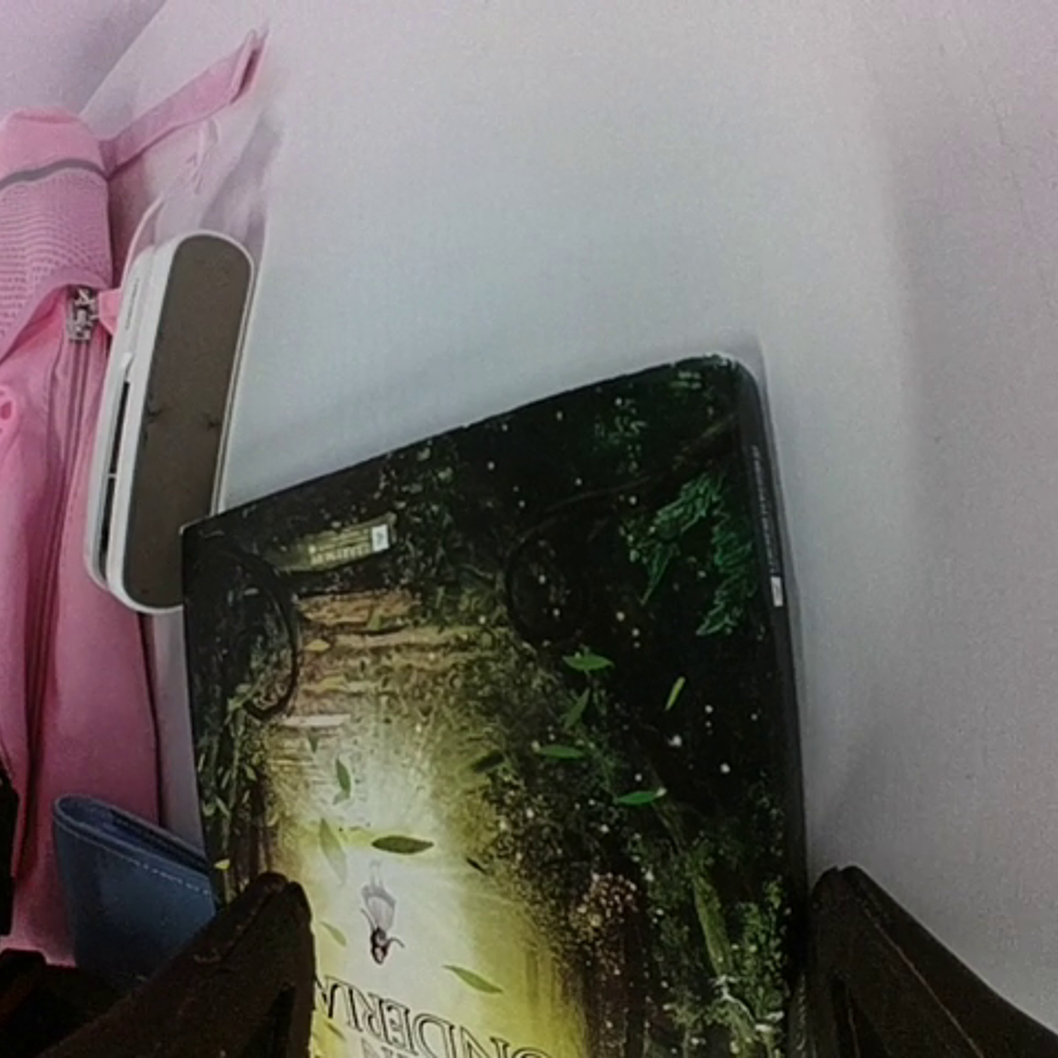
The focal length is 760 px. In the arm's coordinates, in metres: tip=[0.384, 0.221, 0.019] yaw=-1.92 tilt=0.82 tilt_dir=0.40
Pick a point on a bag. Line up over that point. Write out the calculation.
Bag: pixel (5, 644)
Where the gripper would land: (629, 885)
Offset right in the picture ≈ -0.197 m
Offset up in the picture ≈ 0.027 m
Picture right, in the arm's axes = (cos(yaw), sin(yaw)) = (cos(-1.92), sin(-1.92)) = (-0.342, -0.940)
Picture up, in the arm's axes = (-sin(yaw), cos(yaw)) = (0.940, -0.342)
Move = offset right × picture right + offset up × picture up = -0.197 × (-0.342, -0.940) + 0.027 × (0.940, -0.342) = (0.093, 0.176) m
Goal = tip + move = (0.384, 0.221) + (0.093, 0.176) = (0.477, 0.397) m
Length of the move = √(0.093² + 0.176²) = 0.199 m
Lined up before moving (within 0.02 m)? 0.199 ≥ 0.02, so no
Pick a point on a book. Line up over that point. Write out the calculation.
Book: pixel (490, 651)
Where the gripper would land: (629, 885)
Offset right in the picture ≈ -0.025 m
Offset up in the picture ≈ 0.034 m
Picture right, in the arm's axes = (cos(yaw), sin(yaw)) = (cos(-1.92), sin(-1.92)) = (-0.342, -0.940)
Picture up, in the arm's axes = (-sin(yaw), cos(yaw)) = (0.940, -0.342)
Move = offset right × picture right + offset up × picture up = -0.025 × (-0.342, -0.940) + 0.034 × (0.940, -0.342) = (0.041, 0.012) m
Goal = tip + move = (0.384, 0.221) + (0.041, 0.012) = (0.425, 0.233) m
Length of the move = √(0.041² + 0.012²) = 0.043 m
Lined up before moving (within 0.02 m)? 0.043 ≥ 0.02, so no
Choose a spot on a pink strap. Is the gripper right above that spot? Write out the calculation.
Pink strap: pixel (221, 82)
Where the gripper would land: (629, 885)
Offset right in the picture ≈ -0.180 m
Offset up in the picture ≈ 0.241 m
Picture right, in the arm's axes = (cos(yaw), sin(yaw)) = (cos(-1.92), sin(-1.92)) = (-0.342, -0.940)
Picture up, in the arm's axes = (-sin(yaw), cos(yaw)) = (0.940, -0.342)
Move = offset right × picture right + offset up × picture up = -0.180 × (-0.342, -0.940) + 0.241 × (0.940, -0.342) = (0.288, 0.087) m
Goal = tip + move = (0.384, 0.221) + (0.288, 0.087) = (0.672, 0.308) m
Length of the move = √(0.288² + 0.087²) = 0.301 m
Lined up (within 0.02 m)? 0.301 ≥ 0.02, so no
